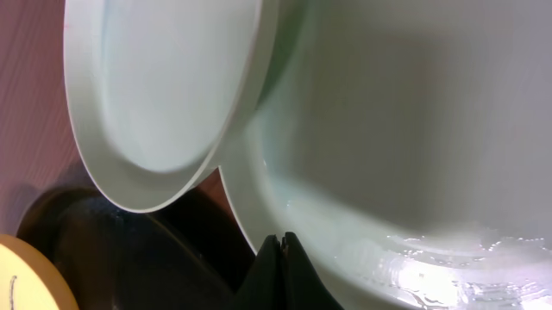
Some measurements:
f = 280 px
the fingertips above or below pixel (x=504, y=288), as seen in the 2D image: above
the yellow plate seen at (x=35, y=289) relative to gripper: 20.8 cm to the left, then 13.8 cm down, then 9.8 cm forward
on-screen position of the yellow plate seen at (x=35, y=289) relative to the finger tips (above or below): below
